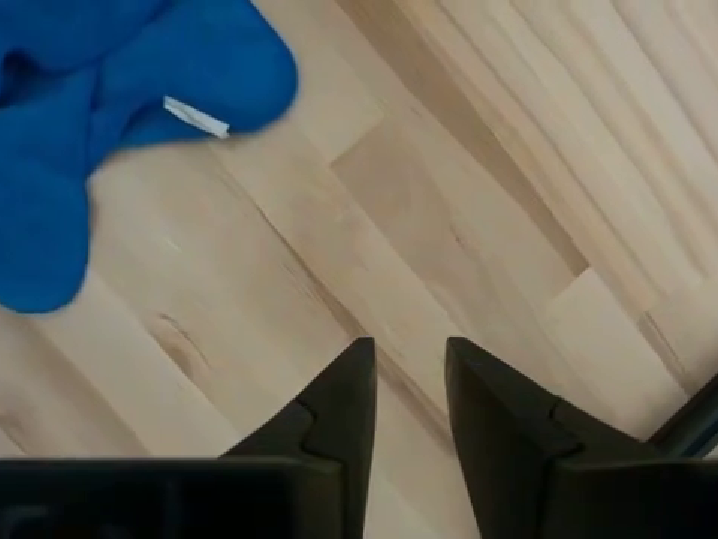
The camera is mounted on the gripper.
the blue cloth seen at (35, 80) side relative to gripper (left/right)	left
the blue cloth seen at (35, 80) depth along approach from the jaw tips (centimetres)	16.5
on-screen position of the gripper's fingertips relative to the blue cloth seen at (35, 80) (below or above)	below
